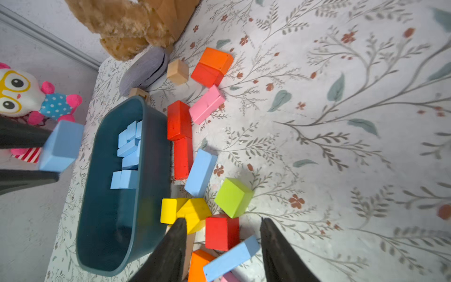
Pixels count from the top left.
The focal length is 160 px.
Splitting the picture with one vertical line so the red cube at x=221, y=226 and the blue block at x=63, y=143 land on different sides, which side gets the red cube at x=221, y=226: right or left?
right
Which direction should the blue block at x=63, y=143 be nudged, left or right, to bring it sideways toward the pink bar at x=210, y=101 in the picture?
right
With pixel rows counted downward from the top edge, which has the larger row number, the red cube at x=221, y=226 or the pink bar?
the red cube
If a marble started at the teal tray at x=121, y=229 and rolled straight toward the right edge of the photo, would it cross the photo's centre line?
yes
